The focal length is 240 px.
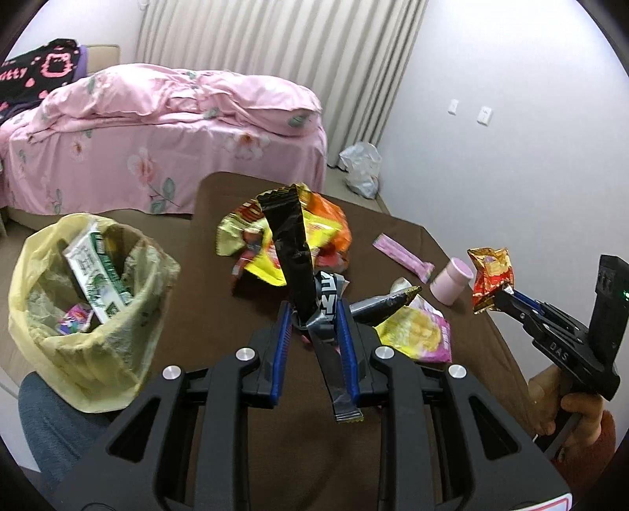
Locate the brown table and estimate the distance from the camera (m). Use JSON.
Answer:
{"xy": [208, 283], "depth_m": 0.230}

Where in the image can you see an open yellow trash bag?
(90, 315)

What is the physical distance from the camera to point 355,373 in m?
0.072

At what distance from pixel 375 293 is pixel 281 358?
0.260 meters

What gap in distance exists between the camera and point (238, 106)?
48.8 centimetres

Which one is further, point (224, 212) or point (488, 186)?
point (488, 186)

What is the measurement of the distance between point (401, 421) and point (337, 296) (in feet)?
0.255

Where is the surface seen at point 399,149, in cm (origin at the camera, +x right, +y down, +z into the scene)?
(69.5, -80.8, 169.8)

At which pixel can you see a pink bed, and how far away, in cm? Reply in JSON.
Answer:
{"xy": [157, 130], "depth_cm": 46.0}

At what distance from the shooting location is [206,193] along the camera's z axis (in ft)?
1.215

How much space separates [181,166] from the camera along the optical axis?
527mm

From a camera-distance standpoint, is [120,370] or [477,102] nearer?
[120,370]

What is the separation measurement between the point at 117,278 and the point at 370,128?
235.2 centimetres

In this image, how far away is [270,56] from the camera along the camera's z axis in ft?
5.375

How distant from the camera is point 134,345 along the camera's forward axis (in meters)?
0.175

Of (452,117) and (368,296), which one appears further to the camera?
(452,117)

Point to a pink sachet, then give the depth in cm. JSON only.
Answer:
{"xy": [401, 258], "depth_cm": 40.1}

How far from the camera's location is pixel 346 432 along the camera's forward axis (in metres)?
0.158

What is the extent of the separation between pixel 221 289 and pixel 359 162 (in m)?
1.816

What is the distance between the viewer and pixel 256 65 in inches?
66.38

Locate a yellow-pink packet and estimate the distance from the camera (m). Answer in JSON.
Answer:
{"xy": [416, 334], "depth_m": 0.231}

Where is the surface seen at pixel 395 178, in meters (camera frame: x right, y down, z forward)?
(0.644, -0.561, 1.724)
